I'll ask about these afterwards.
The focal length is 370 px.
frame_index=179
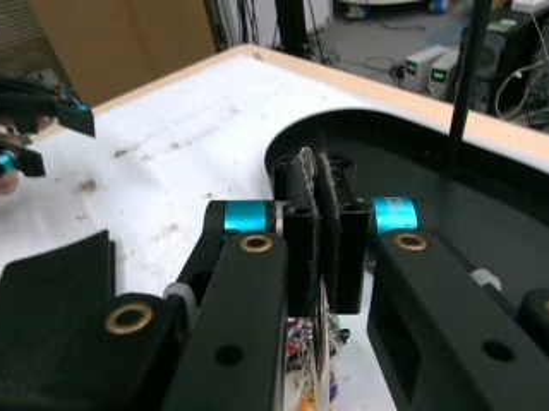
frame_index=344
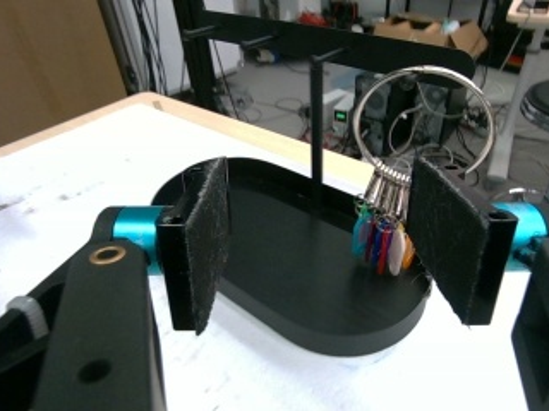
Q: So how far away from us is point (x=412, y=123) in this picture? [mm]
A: Approximately 1660 mm.
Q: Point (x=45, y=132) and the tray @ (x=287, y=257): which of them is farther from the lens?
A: Point (x=45, y=132).
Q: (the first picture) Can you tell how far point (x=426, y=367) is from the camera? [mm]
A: Approximately 57 mm.
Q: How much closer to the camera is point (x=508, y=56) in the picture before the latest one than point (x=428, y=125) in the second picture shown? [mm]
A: 287 mm.
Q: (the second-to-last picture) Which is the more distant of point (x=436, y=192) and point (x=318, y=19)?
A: Point (x=318, y=19).
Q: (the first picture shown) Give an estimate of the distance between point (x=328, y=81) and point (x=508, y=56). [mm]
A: Approximately 1126 mm.
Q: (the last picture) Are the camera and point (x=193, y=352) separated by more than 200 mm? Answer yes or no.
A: Yes.
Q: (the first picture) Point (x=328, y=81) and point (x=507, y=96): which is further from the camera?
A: Point (x=507, y=96).
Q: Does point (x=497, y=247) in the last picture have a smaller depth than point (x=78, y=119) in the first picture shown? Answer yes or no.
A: Yes.
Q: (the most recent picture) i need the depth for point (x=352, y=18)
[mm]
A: Approximately 2906 mm.
